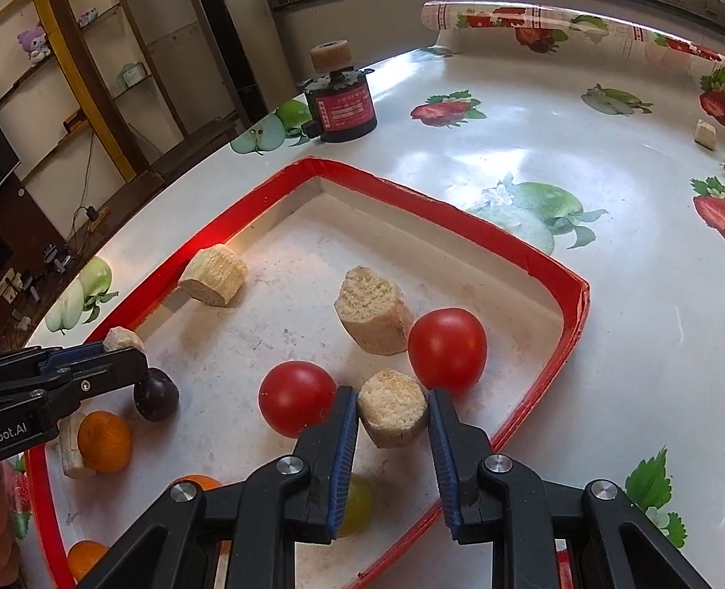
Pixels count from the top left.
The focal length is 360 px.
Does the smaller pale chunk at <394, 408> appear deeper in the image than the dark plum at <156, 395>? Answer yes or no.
No

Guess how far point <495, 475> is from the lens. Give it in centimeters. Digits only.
7

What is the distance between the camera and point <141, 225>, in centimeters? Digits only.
28

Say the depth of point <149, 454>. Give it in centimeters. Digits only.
16

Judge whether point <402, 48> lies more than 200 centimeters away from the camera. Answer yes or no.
No

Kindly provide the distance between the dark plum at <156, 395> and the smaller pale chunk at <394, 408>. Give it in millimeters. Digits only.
124

